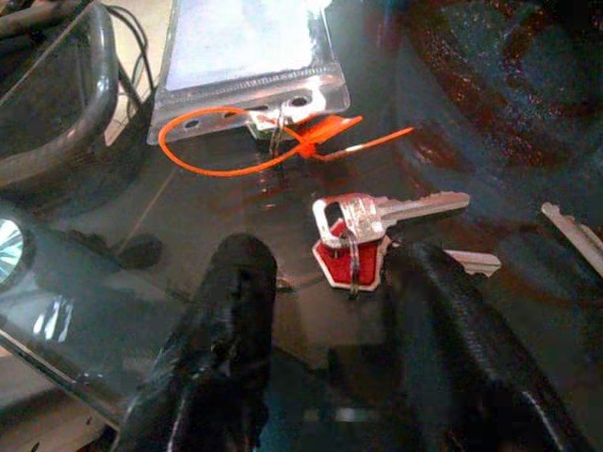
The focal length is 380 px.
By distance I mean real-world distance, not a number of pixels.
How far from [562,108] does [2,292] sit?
0.694ft

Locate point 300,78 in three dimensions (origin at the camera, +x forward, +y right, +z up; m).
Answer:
(0.125, 0.000, 0.048)

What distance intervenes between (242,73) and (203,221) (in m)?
0.053

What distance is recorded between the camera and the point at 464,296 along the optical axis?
7.2cm

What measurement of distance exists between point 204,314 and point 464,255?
0.253ft

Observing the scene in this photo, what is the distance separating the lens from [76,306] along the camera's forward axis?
13.1 cm

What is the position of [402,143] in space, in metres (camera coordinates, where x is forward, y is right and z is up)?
(0.136, 0.037, 0.028)

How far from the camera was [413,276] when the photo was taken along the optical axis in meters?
0.085

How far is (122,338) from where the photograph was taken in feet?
0.404

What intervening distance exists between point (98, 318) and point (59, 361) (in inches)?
0.70

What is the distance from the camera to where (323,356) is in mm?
106

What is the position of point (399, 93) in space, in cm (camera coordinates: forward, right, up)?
(14.7, 3.8, 5.0)

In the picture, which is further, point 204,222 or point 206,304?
point 204,222

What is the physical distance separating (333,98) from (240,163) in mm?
42

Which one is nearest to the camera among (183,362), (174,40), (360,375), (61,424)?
(183,362)

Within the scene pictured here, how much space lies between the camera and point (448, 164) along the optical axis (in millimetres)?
130

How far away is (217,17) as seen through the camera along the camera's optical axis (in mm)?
151

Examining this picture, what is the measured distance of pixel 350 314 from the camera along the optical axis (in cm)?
11.1

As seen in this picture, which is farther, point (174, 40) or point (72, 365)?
point (174, 40)

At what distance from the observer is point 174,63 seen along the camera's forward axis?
14.1cm

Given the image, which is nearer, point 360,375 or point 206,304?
point 206,304

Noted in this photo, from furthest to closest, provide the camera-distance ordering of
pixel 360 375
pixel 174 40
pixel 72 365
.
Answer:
pixel 174 40 → pixel 72 365 → pixel 360 375

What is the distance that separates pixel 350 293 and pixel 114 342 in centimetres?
7.9
